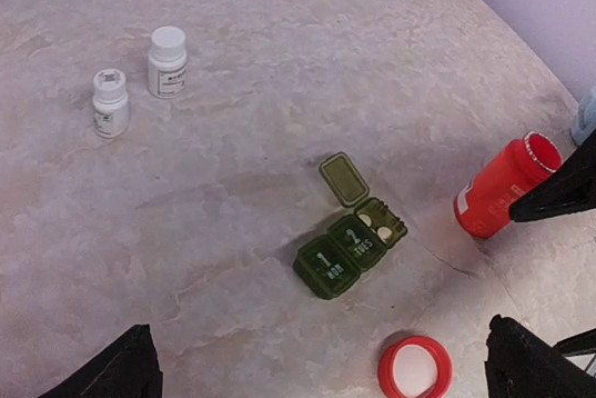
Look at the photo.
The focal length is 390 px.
If you kept only the pixel columns with index below width / 2, would the orange-red plastic bottle at (x=529, y=159) still be visible?
no
To guard the cap at (x=167, y=39) against a sideways collision with the orange-red plastic bottle at (x=529, y=159), on which side of the cap at (x=167, y=39) should a bumper go, right or left?
right
